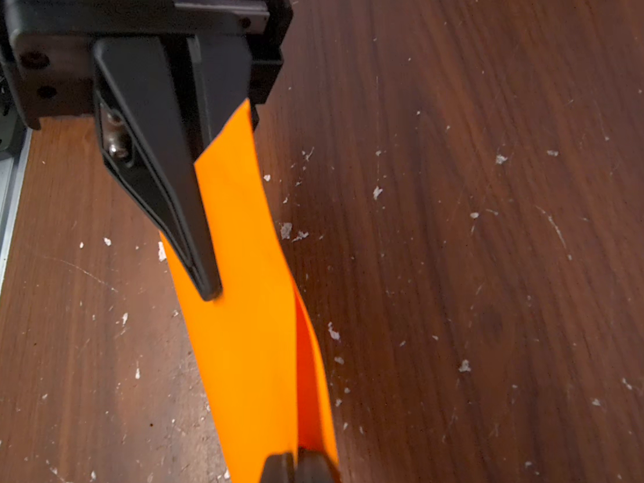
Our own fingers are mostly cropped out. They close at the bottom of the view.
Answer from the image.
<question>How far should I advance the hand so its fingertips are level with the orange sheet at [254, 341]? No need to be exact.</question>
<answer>2 cm</answer>
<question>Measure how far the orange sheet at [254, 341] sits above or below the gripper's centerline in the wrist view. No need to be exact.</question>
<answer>up by 2 cm</answer>
